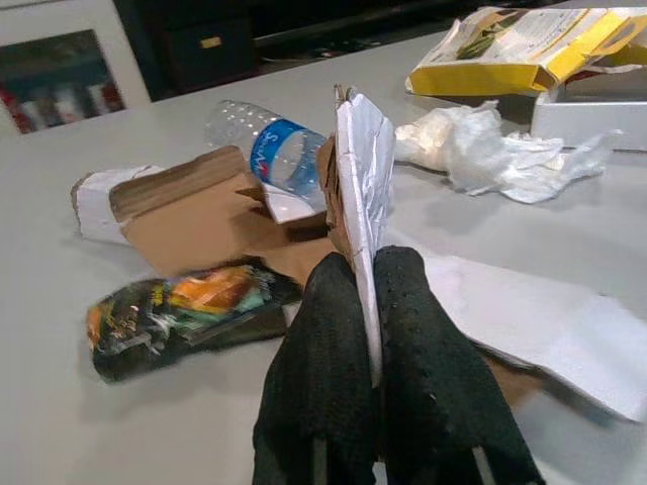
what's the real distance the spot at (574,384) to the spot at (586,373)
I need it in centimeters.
Roughly 0.7 centimeters in a straight line.
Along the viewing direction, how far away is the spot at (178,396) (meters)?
Its depth is about 0.167 meters.
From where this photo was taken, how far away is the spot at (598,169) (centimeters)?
The depth is 26.6 centimeters.
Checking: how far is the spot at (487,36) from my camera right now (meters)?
The spot at (487,36) sits about 0.371 meters away.
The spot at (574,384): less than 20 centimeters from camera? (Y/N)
Y
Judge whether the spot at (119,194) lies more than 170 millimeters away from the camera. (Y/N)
Y
